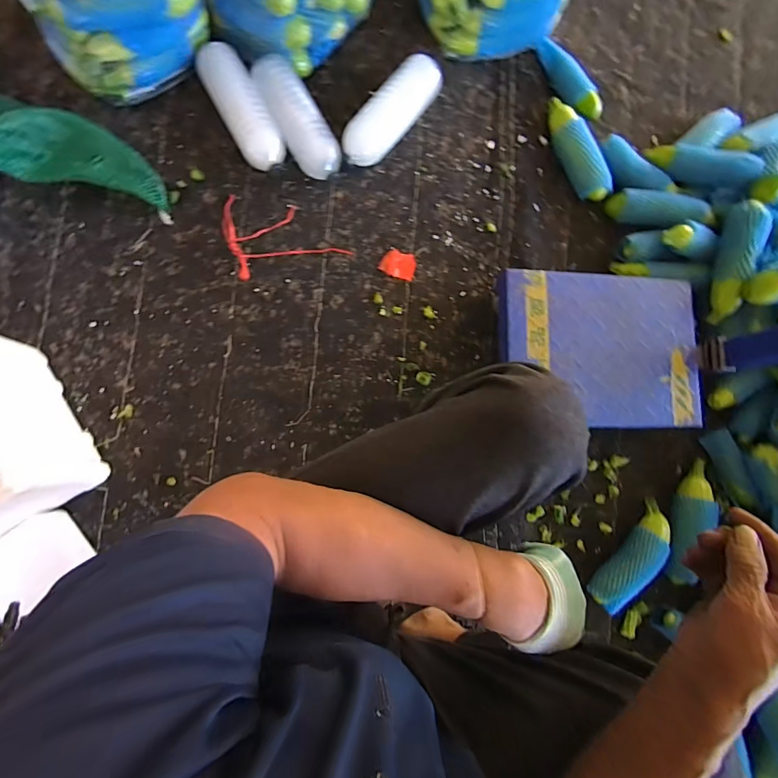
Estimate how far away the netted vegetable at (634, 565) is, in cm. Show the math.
Edges: (666, 518), (602, 608)
Physical size ≈ 21.4 cm
Size in the image = √((666 - 602)² + (608 - 518)²) = 110 px
Focal length ≈ 420 px
Distance from the camera = focal length · physical size / size in the image = 420 · 21.4 / 110 = 81.7 cm
